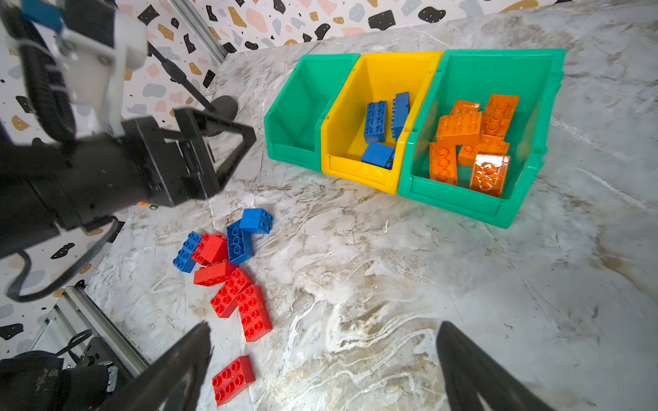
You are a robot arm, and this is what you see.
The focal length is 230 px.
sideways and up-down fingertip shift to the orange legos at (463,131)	17 cm to the right, then 4 cm up.
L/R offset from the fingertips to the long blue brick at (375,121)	8 cm to the right.
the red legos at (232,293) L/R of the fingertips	Left.
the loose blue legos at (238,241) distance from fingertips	33 cm.
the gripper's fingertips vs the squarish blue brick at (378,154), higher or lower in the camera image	Lower.
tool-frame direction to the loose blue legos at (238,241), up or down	Down.
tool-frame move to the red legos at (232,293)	14 cm to the left, then 18 cm down, then 19 cm forward.
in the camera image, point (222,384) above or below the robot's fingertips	Below.
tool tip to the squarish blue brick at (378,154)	27 cm.
